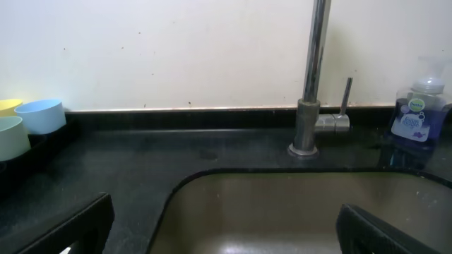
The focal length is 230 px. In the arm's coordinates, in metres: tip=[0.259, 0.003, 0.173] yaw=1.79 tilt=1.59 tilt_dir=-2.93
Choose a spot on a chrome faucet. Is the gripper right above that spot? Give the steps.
Chrome faucet: pixel (313, 123)
Where the gripper would land: below the image
Gap right in the image ~ 0.133 m
Gap up in the image ~ 0.273 m
Image right, in the arm's axes = (cos(yaw), sin(yaw)) = (cos(1.79), sin(1.79)) = (-0.217, 0.976)
Image up, in the arm's axes = (-sin(yaw), cos(yaw)) = (-0.976, -0.217)
Move = gap right * image right + gap up * image up = 0.133 * (-0.217, 0.976) + 0.273 * (-0.976, -0.217) = (-0.295, 0.071) m
Goal = tip + move = (0.259, 0.003) + (-0.295, 0.071) = (-0.036, 0.074) m
Length of the move = sqrt((-0.295)**2 + 0.071**2) = 0.303 m
Lined up (within 0.02 m)? 0.303 >= 0.02, so no
